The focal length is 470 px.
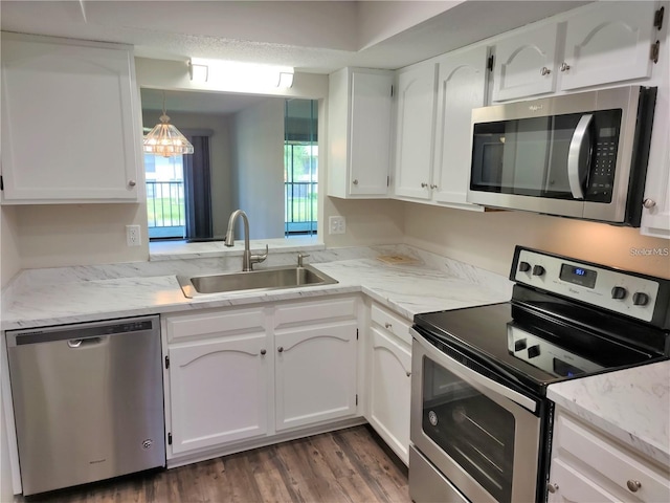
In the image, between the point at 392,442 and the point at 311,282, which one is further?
the point at 311,282

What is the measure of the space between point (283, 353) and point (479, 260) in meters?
1.15

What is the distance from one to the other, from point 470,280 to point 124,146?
6.19 ft

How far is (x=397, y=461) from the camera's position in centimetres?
240

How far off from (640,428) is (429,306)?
1035 mm

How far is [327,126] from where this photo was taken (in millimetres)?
2912

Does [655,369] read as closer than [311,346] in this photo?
Yes

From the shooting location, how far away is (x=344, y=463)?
2.39 m

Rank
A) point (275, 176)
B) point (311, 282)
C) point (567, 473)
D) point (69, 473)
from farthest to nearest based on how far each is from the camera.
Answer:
1. point (275, 176)
2. point (311, 282)
3. point (69, 473)
4. point (567, 473)

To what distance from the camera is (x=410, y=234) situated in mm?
3146

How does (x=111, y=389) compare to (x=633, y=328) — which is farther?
(x=111, y=389)

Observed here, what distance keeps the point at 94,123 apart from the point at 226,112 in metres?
4.28

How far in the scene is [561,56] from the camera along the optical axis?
1.61 meters

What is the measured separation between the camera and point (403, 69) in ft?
8.42

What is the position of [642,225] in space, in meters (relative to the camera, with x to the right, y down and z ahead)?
(0.91, -0.08, 1.39)

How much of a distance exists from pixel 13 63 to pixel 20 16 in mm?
258

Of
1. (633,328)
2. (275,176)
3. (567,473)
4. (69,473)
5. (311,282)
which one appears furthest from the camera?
(275,176)

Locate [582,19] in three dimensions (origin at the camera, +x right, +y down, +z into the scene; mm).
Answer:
(811, -760, 1533)

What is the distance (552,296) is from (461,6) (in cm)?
116

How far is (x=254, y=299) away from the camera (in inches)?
88.6

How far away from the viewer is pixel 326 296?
2.43 m

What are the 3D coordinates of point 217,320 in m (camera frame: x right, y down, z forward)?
(-0.56, 0.33, 2.22)

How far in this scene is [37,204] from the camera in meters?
2.27
